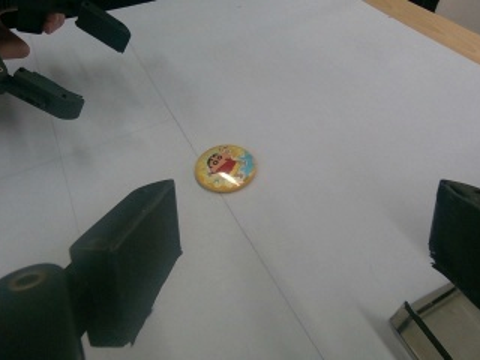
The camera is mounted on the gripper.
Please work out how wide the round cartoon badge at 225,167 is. 4.4 centimetres
